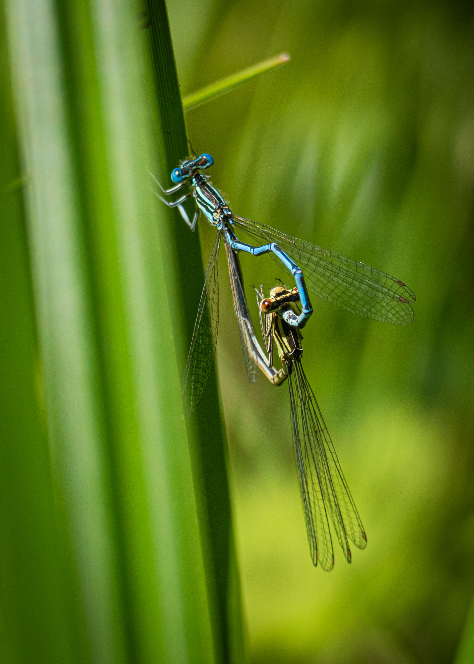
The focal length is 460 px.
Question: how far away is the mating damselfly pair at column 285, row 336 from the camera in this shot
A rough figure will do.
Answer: Approximately 5 centimetres.

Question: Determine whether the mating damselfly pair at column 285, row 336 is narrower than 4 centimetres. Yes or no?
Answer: yes

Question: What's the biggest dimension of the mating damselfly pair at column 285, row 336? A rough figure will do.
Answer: It measures roughly 4 centimetres.

